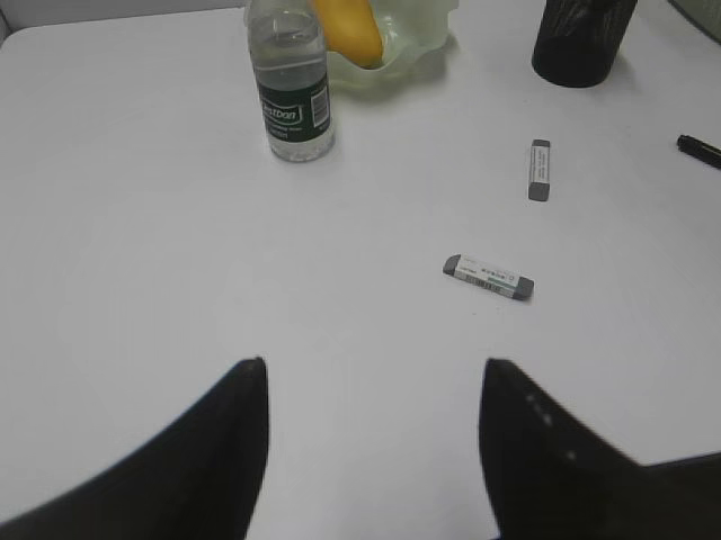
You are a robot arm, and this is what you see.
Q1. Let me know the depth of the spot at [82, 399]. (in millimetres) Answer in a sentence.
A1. The range from the camera to the spot at [82, 399] is 359 millimetres.

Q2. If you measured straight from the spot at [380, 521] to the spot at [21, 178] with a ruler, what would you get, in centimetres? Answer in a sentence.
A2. The vector from the spot at [380, 521] to the spot at [21, 178] has a length of 41.1 centimetres.

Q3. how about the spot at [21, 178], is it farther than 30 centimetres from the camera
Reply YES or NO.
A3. YES

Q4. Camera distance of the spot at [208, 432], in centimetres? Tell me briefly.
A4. The spot at [208, 432] is at a depth of 8.6 centimetres.

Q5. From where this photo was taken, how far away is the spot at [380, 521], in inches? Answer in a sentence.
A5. The range from the camera to the spot at [380, 521] is 12.3 inches.

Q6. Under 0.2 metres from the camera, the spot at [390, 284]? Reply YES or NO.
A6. NO

